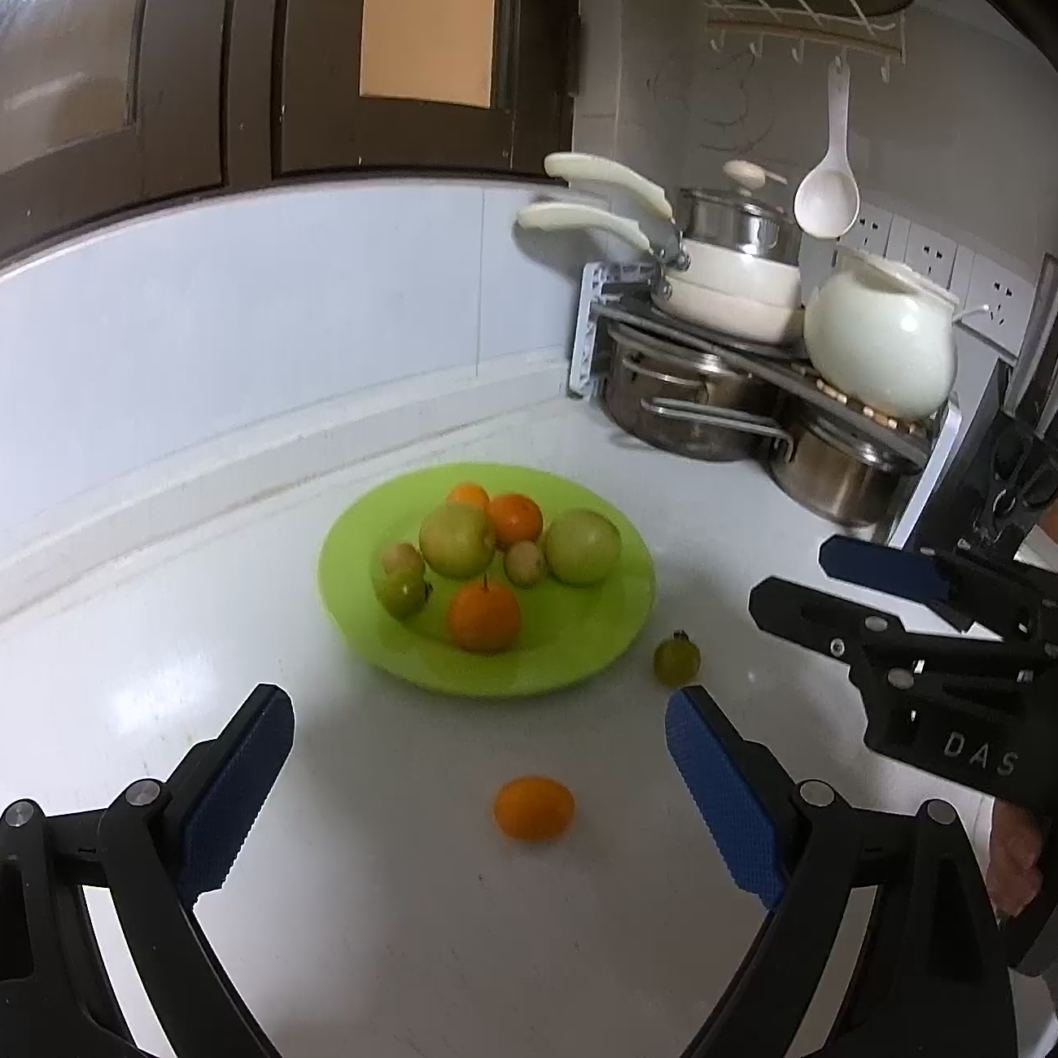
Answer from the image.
Question: Imagine looking back at the camera from the far side of the scene. Would the white jar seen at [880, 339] be on your left or right compared to the orange seen at [483, 618]? Return JSON.
Answer: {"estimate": "left"}

Question: If I poke the left side of the orange seen at [483, 618], as seen in the image, does it move closer to the white jar? Return JSON.
Answer: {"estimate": "yes"}

